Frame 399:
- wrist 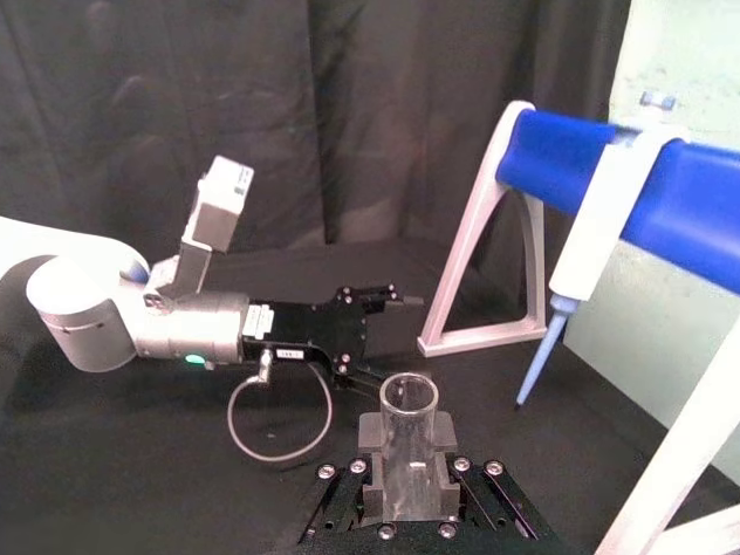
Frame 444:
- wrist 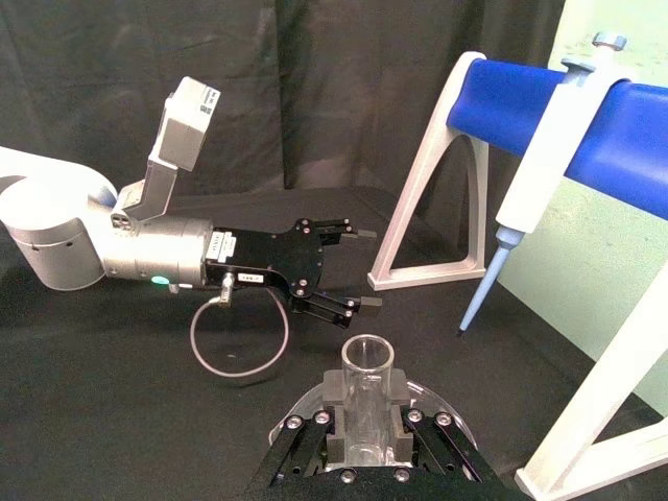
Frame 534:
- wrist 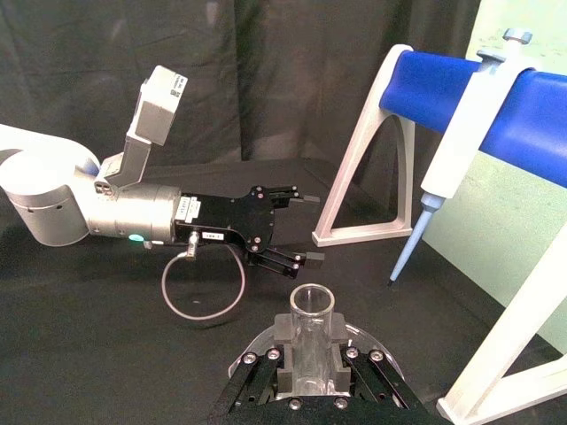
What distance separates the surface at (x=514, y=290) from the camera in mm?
The camera is 728 millimetres from the surface at (x=514, y=290).
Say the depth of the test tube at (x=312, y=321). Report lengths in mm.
Its depth is about 138 millimetres.
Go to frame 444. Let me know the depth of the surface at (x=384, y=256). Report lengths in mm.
About 503 millimetres.
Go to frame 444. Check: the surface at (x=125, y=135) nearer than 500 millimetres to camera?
No
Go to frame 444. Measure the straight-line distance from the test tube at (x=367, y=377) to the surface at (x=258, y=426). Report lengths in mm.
Estimated: 231 millimetres.
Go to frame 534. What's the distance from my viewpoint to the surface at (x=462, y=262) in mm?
Depth: 855 millimetres.
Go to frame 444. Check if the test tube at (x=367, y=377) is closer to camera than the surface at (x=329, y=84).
Yes
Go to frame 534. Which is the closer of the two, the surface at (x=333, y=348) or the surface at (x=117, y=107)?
The surface at (x=333, y=348) is nearer the lens.
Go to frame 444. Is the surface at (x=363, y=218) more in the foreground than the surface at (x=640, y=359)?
No
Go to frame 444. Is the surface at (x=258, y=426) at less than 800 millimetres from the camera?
Yes
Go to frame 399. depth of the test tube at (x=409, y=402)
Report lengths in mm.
146 millimetres from the camera.
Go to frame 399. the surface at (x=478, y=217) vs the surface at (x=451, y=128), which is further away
It's the surface at (x=451, y=128).
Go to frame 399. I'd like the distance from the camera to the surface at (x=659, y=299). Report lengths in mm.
That's 752 millimetres.
